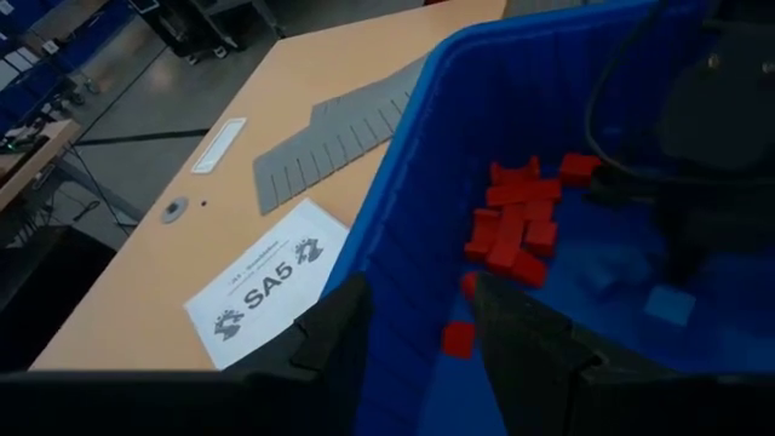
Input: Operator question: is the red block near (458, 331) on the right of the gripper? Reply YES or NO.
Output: YES
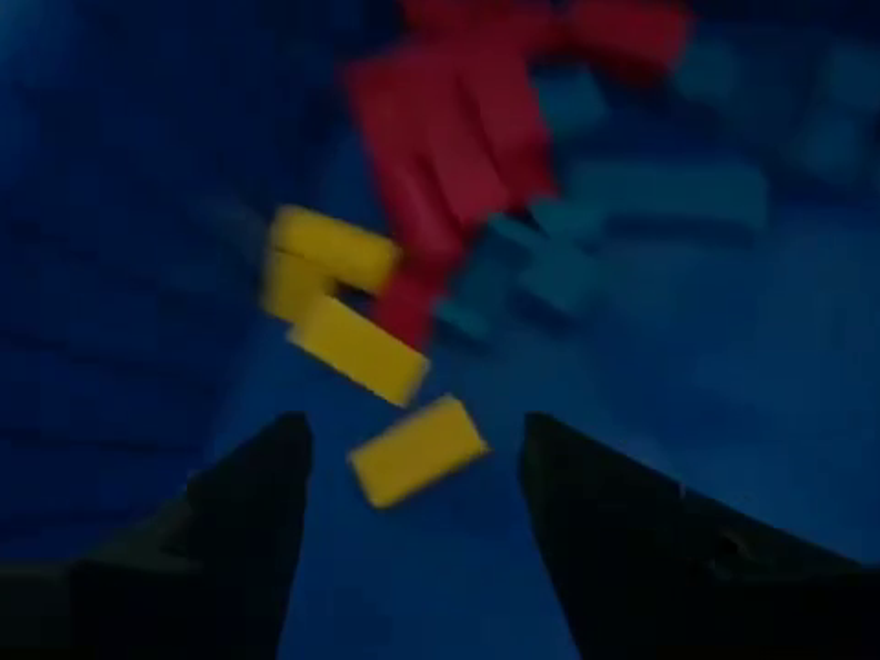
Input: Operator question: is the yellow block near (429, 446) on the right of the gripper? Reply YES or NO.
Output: YES
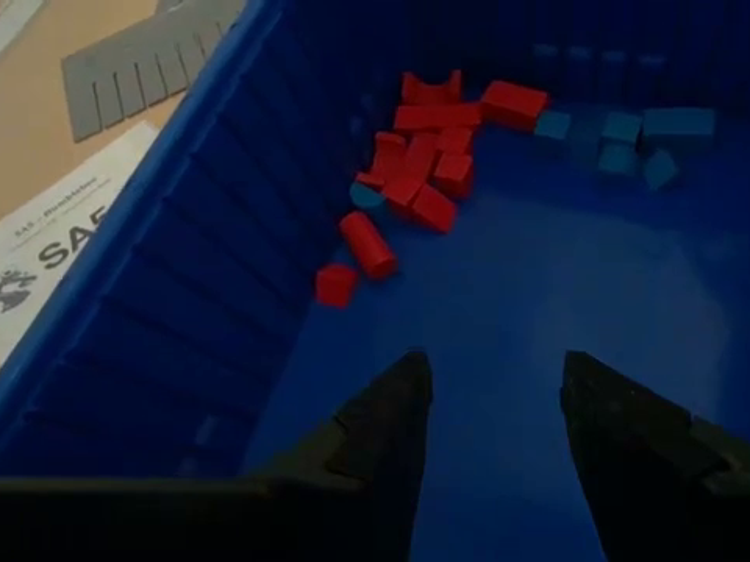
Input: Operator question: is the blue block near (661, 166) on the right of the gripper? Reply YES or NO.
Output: YES
